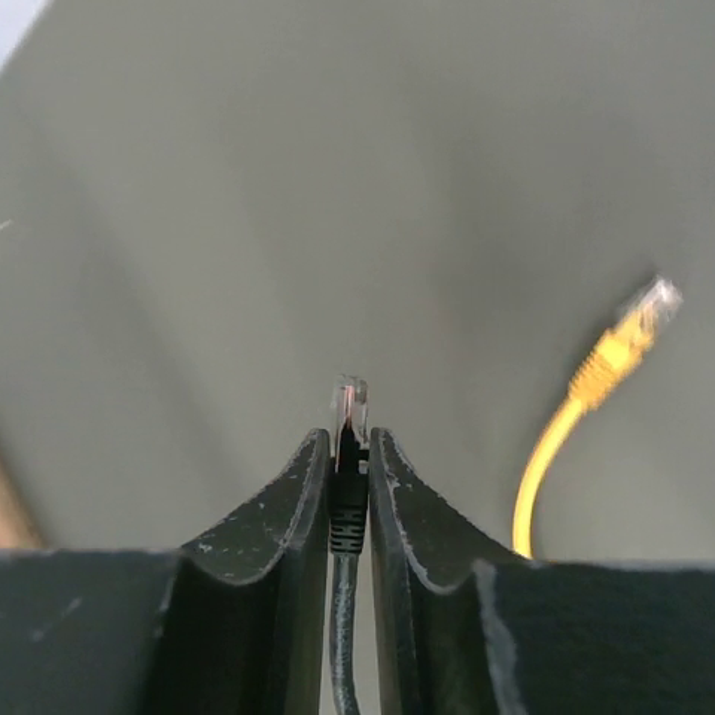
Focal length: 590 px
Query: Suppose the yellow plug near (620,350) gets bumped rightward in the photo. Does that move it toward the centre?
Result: no
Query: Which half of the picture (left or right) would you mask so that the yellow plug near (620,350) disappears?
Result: right
